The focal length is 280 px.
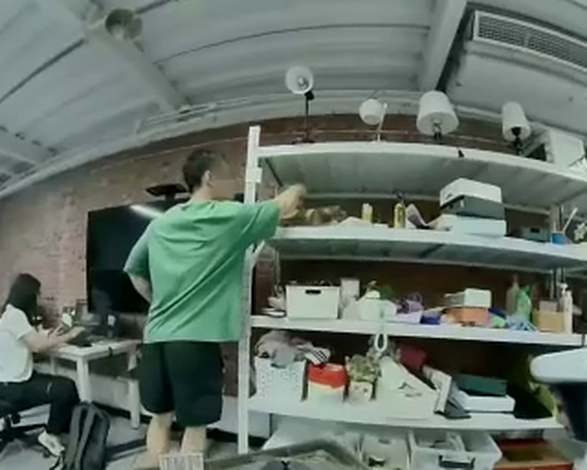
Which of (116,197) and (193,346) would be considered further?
(116,197)

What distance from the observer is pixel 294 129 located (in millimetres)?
2240

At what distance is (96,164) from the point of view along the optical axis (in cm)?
266.6

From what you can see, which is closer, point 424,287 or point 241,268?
point 241,268

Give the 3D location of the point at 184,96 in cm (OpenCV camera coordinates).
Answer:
(-96.5, -131.3, 249.9)

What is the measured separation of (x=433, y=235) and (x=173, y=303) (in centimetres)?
117.0

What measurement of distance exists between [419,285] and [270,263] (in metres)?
1.05

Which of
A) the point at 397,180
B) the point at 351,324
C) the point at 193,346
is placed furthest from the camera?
the point at 397,180

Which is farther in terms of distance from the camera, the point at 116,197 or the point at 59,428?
the point at 116,197

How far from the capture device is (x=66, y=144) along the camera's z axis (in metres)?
2.90

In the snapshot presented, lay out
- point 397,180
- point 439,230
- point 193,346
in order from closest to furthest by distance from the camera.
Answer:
point 193,346, point 439,230, point 397,180

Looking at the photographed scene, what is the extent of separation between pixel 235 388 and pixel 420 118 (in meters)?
2.13

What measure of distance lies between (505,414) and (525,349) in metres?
0.52

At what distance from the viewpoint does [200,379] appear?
98.6 centimetres

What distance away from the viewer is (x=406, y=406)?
995mm

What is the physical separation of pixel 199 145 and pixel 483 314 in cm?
239.2

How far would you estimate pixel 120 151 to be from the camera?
8.530ft

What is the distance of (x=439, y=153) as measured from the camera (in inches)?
51.30

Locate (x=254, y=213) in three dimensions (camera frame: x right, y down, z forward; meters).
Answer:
(-0.163, -0.090, 1.181)

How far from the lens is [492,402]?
3.256ft

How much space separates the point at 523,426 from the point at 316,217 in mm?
1496

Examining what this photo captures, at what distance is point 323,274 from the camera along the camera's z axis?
74.86 inches

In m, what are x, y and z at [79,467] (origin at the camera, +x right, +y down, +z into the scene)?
(-1.344, 1.290, 1.011)
